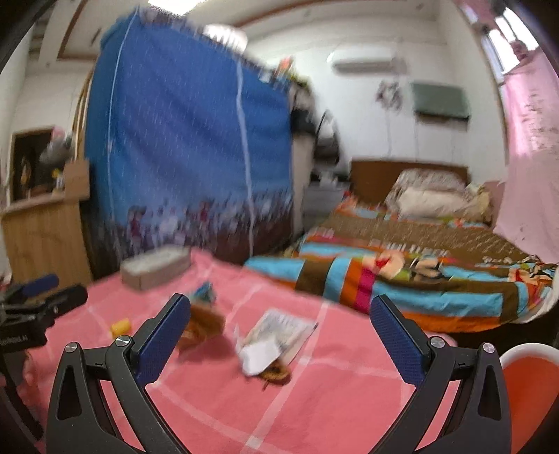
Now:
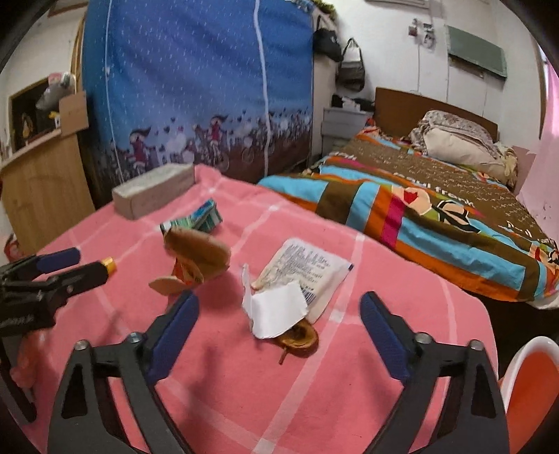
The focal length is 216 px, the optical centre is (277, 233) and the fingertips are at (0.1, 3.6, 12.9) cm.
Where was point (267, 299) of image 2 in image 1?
[253, 349]
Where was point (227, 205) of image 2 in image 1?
[220, 286]
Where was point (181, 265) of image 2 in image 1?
[189, 328]
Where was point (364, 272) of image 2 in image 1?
[326, 329]
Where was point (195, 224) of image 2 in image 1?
[196, 300]
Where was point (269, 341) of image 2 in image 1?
[255, 377]
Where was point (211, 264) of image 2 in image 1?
[211, 328]
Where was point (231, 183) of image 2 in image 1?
[221, 268]
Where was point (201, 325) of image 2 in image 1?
[203, 368]
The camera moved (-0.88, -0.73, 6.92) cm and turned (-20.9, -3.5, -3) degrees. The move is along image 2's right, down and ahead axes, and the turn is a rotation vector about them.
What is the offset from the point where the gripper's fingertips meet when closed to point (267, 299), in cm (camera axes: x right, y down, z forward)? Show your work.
Match in image 1: (253, 349)
Lens distortion: too large to triangulate
Depth by eye ≈ 14.5 cm
Right of the camera ≈ -0.7 cm
Down from the camera ≈ 4.6 cm
From the fingertips = (right, down, depth) − fingertips = (-0.7, 4.6, 14.5) − (0.1, 3.6, 12.9) = (-0.8, 1.0, 1.6) cm
Between the fingers? maybe
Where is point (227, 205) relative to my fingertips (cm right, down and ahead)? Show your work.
Match in image 1: (220, 286)
Lens distortion: small
With the camera's turn undone = (220, 286) rotated by (20.9, 3.5, 3) degrees = (234, 203)
Parallax in x = 234 − 227 = 7 px, too small to triangulate
Depth by eye ≈ 26.2 cm
Right of the camera = (x − centre x) × depth / focal length = (227 − 277) × 26.2 / 216 = -6.1 cm
Down from the camera = (y − centre y) × depth / focal length = (205 − 233) × 26.2 / 216 = -3.4 cm
From the fingertips = (right, down, depth) − fingertips = (-6.1, -3.4, 26.2) − (0.1, 3.6, 12.9) = (-6.2, -7.0, 13.3) cm
Between the fingers? no
